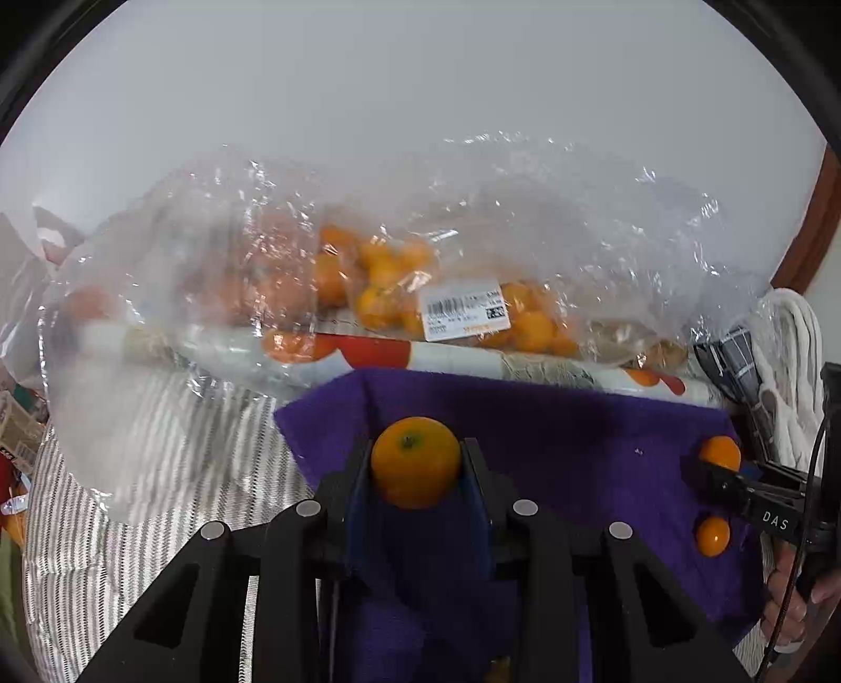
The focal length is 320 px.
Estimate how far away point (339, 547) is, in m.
0.07
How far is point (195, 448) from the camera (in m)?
0.15
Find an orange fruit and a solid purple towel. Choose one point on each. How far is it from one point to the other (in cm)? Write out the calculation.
Orange fruit: at (416, 458), depth: about 10.0 cm
Solid purple towel: at (421, 612), depth: about 11.5 cm
Offset across the image: about 8.3 cm
Depth offset = 11.5 - 10.0 = 1.5 cm
Distance = sqrt(offset across the image^2 + depth offset^2) = sqrt(8.3^2 + 1.5^2) = 8.4 cm
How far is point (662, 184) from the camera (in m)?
0.16
